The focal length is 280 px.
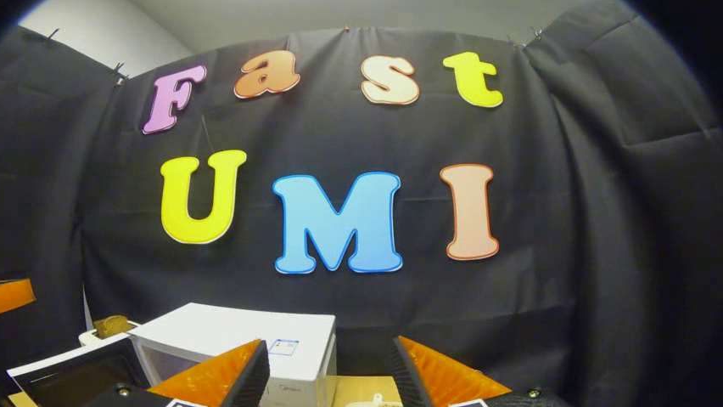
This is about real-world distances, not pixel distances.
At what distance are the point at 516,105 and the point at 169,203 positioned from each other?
1.17 metres

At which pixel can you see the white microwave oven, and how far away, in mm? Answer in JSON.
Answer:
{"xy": [303, 373], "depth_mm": 322}

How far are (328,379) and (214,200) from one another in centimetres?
60.0

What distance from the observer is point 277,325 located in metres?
0.49

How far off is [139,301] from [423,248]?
900 millimetres

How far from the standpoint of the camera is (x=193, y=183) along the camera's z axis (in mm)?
698

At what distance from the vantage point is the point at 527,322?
0.61m

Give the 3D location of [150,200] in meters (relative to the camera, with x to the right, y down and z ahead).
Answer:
(-0.660, -0.028, 0.668)

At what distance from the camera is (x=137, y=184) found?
26.51 inches

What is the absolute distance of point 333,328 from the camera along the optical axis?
53.6 cm

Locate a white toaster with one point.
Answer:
(89, 338)

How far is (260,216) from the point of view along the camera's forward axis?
691 millimetres

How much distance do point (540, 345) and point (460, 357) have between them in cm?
28.0

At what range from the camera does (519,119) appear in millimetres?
744

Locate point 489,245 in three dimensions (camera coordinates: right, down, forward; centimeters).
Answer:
(35.2, 12.2, 67.5)

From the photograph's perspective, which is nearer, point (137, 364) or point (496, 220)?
point (137, 364)

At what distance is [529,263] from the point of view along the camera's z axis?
0.66m

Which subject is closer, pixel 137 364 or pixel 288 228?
pixel 137 364
